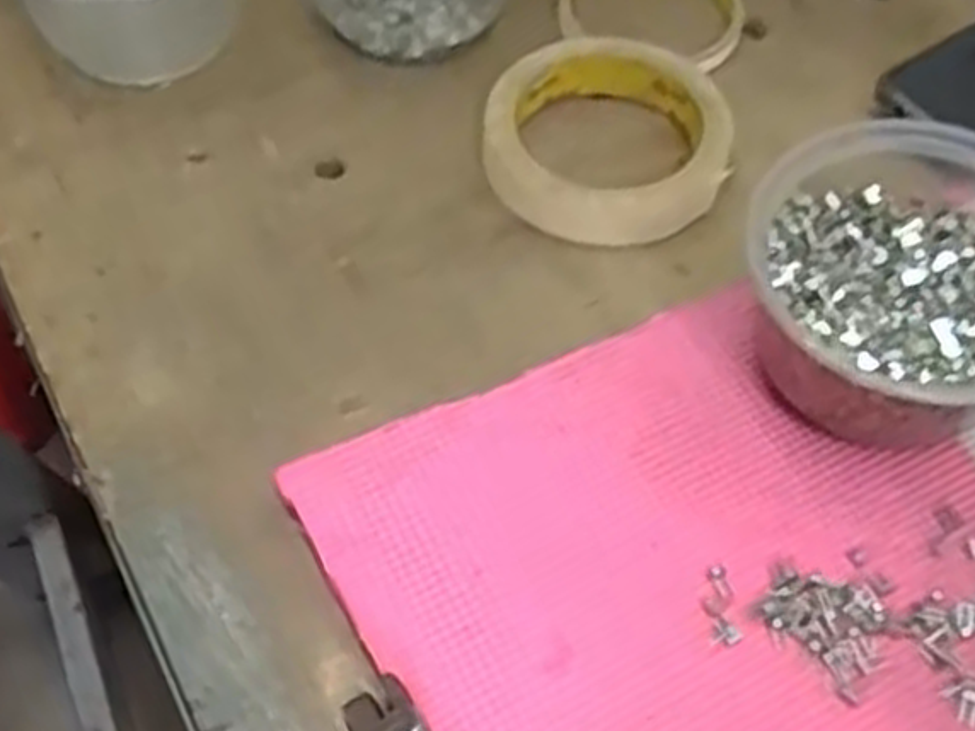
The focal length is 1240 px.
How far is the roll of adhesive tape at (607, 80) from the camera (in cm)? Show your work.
Opposite edges: (482, 142), (733, 142)
True size ≈ 10.3 cm
Size in the image = 733 - 482 = 251 px
Depth = focal length * true size / size in the image = 1240 * 10.3 / 251 = 50.9 cm
